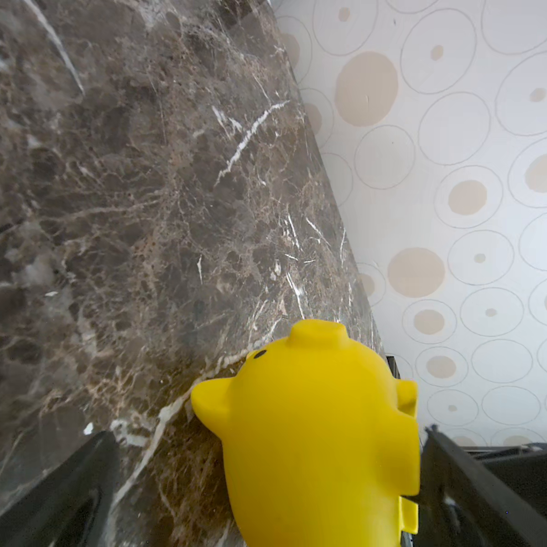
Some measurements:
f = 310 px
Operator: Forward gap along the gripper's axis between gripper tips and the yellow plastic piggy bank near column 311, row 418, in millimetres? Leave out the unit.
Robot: 25
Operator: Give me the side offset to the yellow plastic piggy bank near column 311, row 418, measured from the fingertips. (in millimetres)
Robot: right 17
